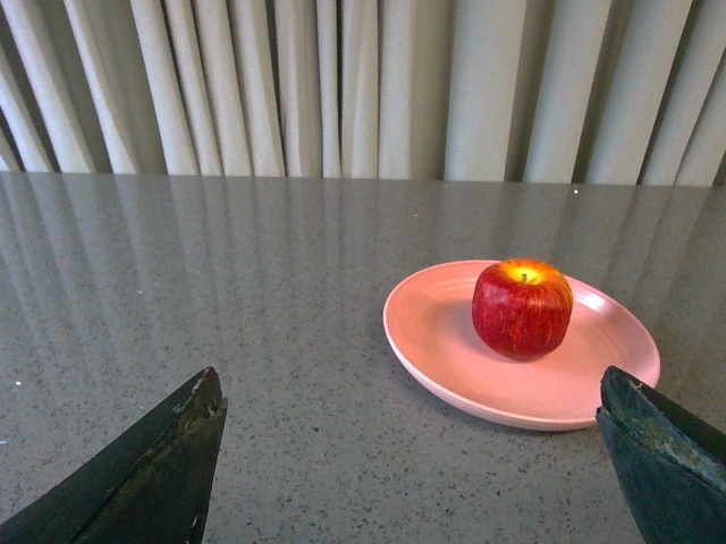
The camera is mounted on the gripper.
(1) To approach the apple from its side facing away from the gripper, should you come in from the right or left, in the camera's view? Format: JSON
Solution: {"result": "right"}
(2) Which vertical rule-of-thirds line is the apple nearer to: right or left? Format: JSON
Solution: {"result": "right"}
